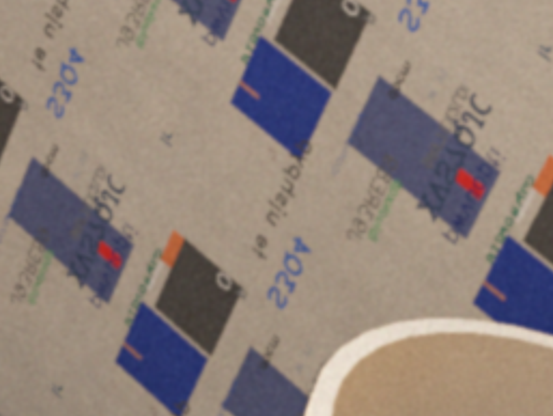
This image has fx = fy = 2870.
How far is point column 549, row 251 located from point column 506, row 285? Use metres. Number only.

0.010

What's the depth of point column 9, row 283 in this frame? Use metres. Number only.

0.523

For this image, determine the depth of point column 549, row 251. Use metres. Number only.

0.448

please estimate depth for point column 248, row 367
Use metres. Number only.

0.491

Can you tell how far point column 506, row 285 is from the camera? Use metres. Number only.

0.454

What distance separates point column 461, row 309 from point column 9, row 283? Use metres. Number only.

0.100

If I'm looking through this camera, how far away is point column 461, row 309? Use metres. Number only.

0.461

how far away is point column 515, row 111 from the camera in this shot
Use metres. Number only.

0.447

